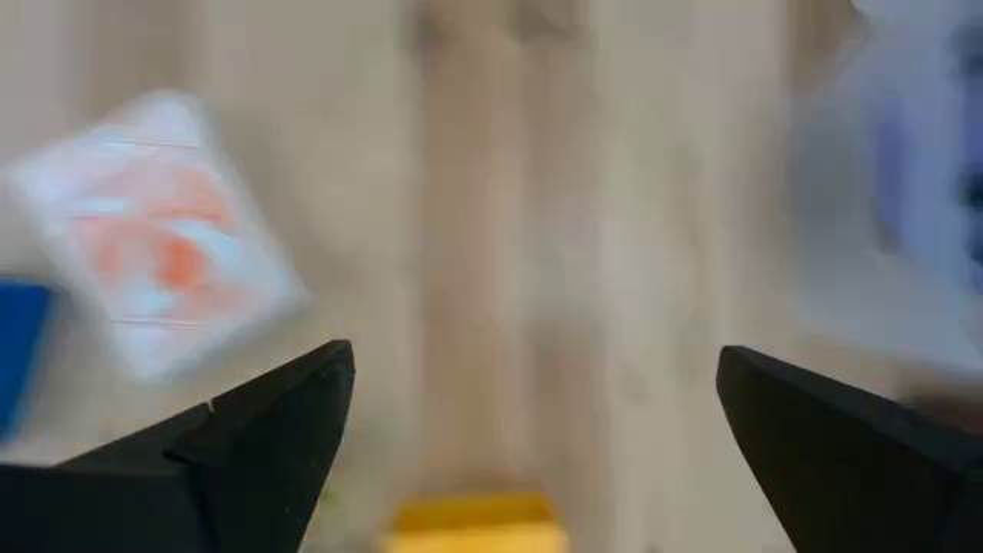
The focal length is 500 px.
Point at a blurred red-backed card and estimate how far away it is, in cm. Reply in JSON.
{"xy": [154, 252], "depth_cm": 18.4}
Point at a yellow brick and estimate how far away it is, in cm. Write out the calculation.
Position in the image: (467, 521)
Edges: (392, 523), (559, 523)
Size in pixels = 559 − 392 = 167 px
True size ≈ 6.3 cm
Distance = focal length × true size ÷ size in pixels = 500 × 6.3 ÷ 167 = 18.9 cm
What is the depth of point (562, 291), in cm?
21.9
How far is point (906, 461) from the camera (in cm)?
6.4
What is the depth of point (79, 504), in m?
0.04
